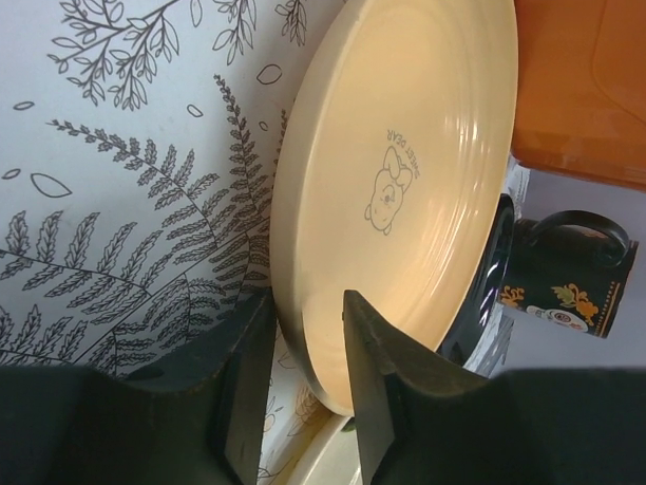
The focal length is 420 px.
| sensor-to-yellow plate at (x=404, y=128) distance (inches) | 7.5 |
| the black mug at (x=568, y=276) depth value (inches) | 16.1 |
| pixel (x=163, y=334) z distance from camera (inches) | 4.7 |
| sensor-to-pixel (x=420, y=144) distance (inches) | 8.1 |
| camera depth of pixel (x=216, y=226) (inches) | 4.9 |
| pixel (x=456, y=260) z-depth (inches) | 10.1 |
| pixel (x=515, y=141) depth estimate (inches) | 10.2 |
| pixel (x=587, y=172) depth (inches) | 9.9 |
